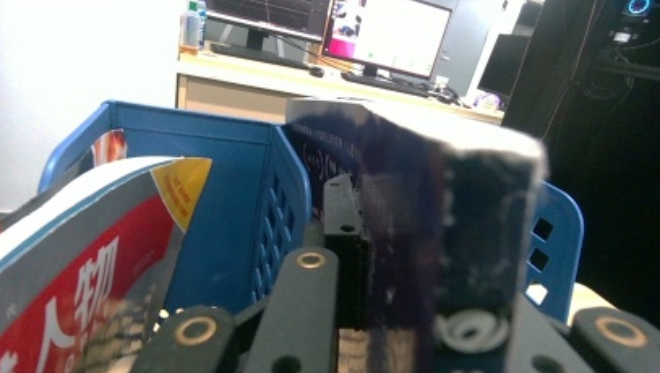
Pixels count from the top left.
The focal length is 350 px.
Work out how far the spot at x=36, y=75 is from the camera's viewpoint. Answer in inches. 43.8
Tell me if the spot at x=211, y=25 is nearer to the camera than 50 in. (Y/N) N.
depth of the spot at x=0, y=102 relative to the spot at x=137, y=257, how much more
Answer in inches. 37.5
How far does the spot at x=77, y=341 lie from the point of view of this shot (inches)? 4.7
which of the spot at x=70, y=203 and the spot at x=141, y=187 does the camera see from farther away spot at x=141, y=187
